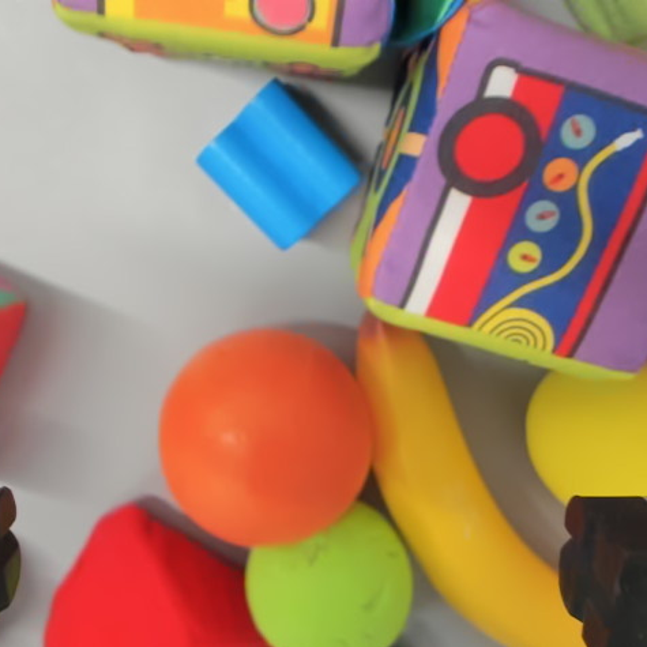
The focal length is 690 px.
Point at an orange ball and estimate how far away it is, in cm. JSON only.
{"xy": [266, 432], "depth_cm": 20.2}
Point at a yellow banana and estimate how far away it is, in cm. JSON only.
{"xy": [477, 561], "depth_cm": 24.7}
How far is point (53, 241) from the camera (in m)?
0.255
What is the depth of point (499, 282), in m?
0.176
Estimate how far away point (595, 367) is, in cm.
18.5
